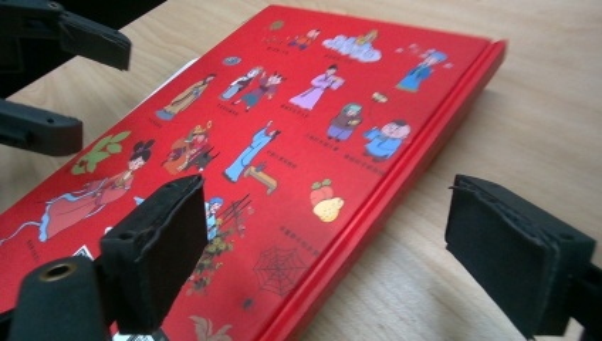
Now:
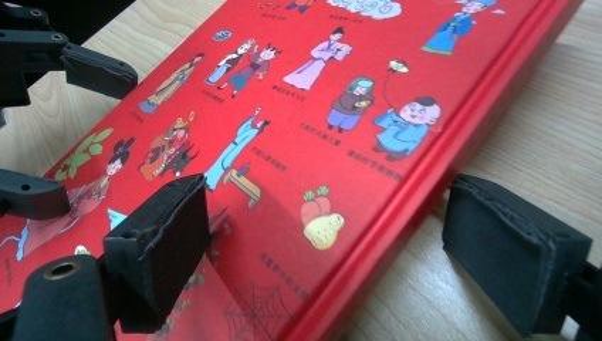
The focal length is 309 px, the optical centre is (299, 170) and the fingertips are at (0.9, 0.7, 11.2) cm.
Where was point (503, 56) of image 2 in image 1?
[450, 96]
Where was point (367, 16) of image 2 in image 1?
[354, 58]
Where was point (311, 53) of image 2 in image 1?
[311, 82]
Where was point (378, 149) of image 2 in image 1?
[366, 154]
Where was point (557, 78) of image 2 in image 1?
[486, 114]
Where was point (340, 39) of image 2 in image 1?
[334, 73]
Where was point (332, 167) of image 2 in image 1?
[332, 166]
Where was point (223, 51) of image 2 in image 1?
[234, 74]
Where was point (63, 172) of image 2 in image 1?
[80, 167]
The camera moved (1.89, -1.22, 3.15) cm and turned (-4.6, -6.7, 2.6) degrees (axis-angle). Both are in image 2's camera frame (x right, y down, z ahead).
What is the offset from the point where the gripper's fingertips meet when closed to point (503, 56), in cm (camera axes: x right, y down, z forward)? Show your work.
Same point in image 1: (450, 96)
Lens distortion: small
Without the rotation = (450, 96) rotated by (4.6, 6.7, -2.6) degrees = (498, 55)
Disparity in x = 498 - 503 = -5 px, too small to triangulate
Depth ≈ 9.7 cm
Right of the camera = (x - centre x) * depth / focal length = (503 - 299) * 9.7 / 309 = 6.4 cm
Down from the camera = (y - centre y) * depth / focal length = (56 - 170) * 9.7 / 309 = -3.6 cm
Offset = (right, down, depth) - fingertips = (6.4, -3.6, 9.7) - (0.9, 0.7, 11.2) = (5.5, -4.3, -1.5) cm
Would the fingertips close on that exact spot? no
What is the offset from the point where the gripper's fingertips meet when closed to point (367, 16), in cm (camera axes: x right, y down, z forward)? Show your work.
Same point in image 1: (354, 58)
Lens distortion: small
Without the rotation = (354, 58) rotated by (4.6, 6.7, -2.6) degrees = (389, 22)
Disparity in x = 389 - 367 = 22 px
Pixels from centre = 389 - 299 = 90 px
Depth = (focal length * move right - pixels from centre * move ahead) / disparity = (309 * 1.89 - 90 * 3.15) / 22 = (584.01 - 283.5) / 22 = 300.51 / 22 = 13.7 cm
Right of the camera = (x - centre x) * depth / focal length = (367 - 299) * 13.7 / 309 = 3.0 cm
Down from the camera = (y - centre y) * depth / focal length = (16 - 170) * 13.7 / 309 = -6.8 cm
Offset = (right, down, depth) - fingertips = (3.0, -6.8, 13.7) - (0.9, 0.7, 11.2) = (2.1, -7.5, 2.5) cm
Would the fingertips close on that exact spot? no
